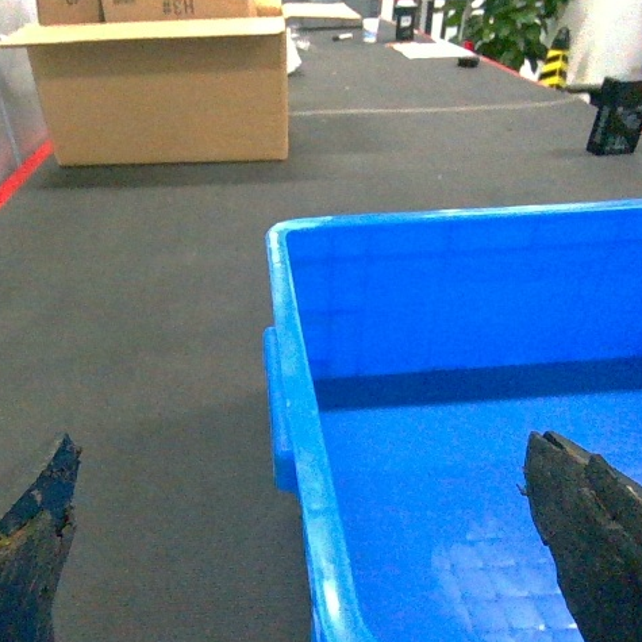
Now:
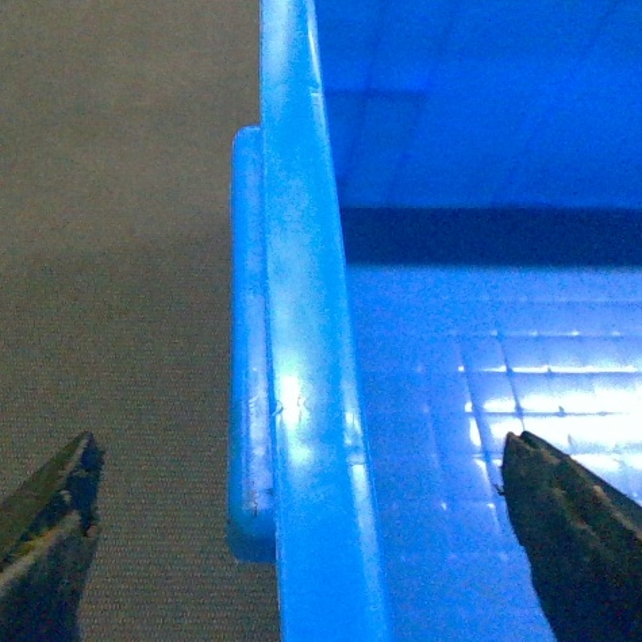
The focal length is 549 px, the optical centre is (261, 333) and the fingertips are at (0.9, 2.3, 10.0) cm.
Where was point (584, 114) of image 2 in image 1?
[457, 310]
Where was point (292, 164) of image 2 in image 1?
[289, 338]
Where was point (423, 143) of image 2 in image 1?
[369, 337]
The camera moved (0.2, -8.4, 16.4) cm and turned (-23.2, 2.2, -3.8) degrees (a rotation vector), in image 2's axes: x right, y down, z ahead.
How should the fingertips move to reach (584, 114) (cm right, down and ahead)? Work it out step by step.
Match in image 1: (457, 310)
Lens distortion: small
With the camera's turn undone = (457, 310) rotated by (23.2, -2.2, 3.8) degrees = (461, 87)
Parallax in x = 461 − 584 = -123 px
Pixels from centre = 461 − 261 = 200 px
Depth = (focal length × move right − pixels from centre × move ahead) ÷ parallax = (549 × 0.2 − 200 × 16.4) ÷ (-123) = (109.8 − 3280) ÷ (-123) = -3170.2 ÷ (-123) = 25.8 cm
Right of the camera ≈ 15.3 cm
Down from the camera ≈ -10.5 cm
From the fingertips = (right, down, depth) − fingertips = (15.3, -10.5, 25.8) − (0.9, 2.3, 10.0) = (14.4, -12.8, 15.8) cm
Between the fingers? no
